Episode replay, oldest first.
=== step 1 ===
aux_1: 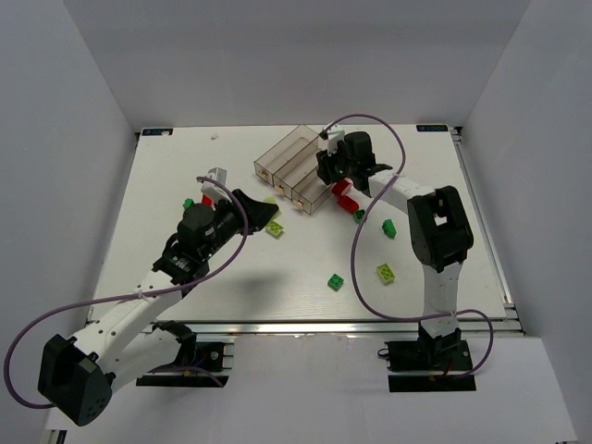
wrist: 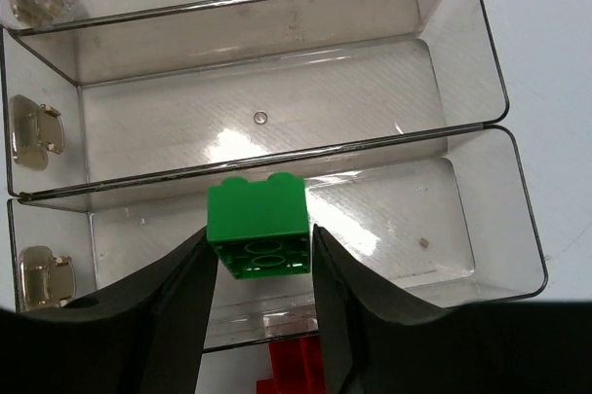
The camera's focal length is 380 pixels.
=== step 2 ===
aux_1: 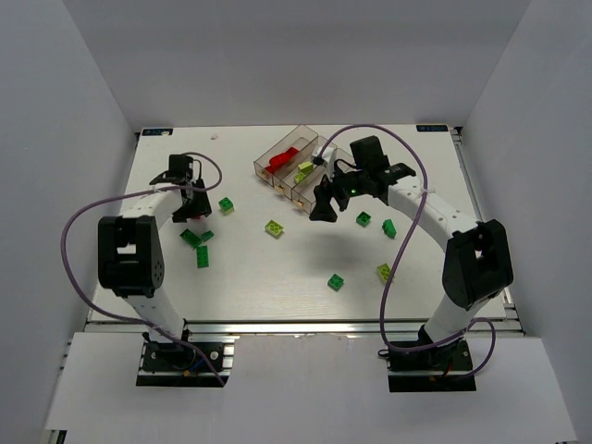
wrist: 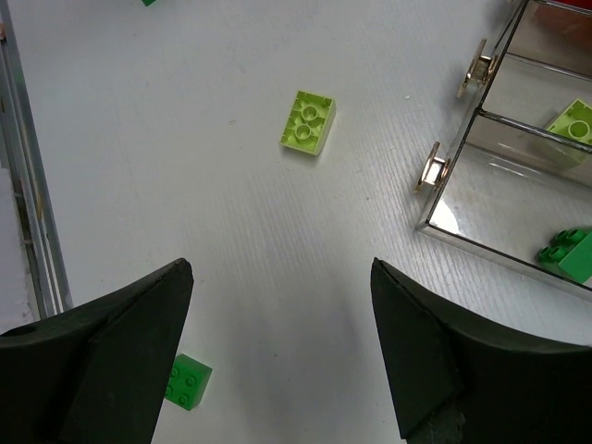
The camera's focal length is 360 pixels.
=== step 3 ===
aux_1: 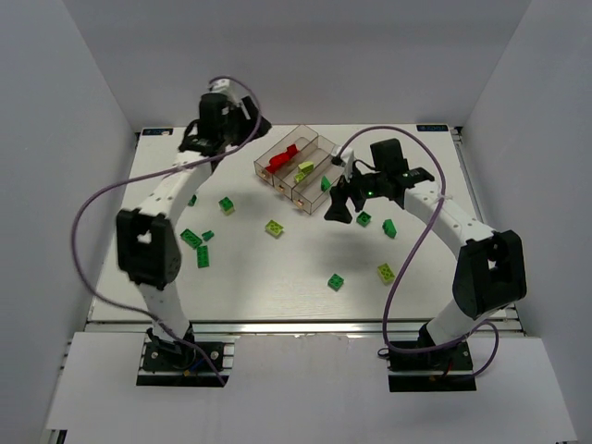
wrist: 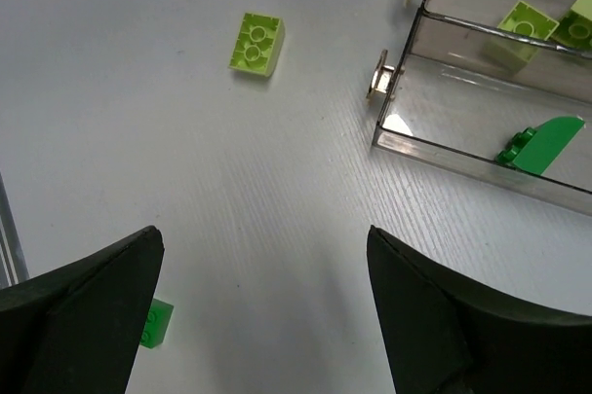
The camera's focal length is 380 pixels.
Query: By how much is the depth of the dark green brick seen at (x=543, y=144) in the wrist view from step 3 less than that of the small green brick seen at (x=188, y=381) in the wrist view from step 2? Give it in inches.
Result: 2.0
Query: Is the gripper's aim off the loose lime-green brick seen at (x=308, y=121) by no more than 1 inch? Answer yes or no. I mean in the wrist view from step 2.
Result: no
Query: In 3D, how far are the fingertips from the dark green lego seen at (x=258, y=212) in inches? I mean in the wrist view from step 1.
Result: 1.0
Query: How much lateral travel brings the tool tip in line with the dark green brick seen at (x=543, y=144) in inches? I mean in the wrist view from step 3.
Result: right by 7.0
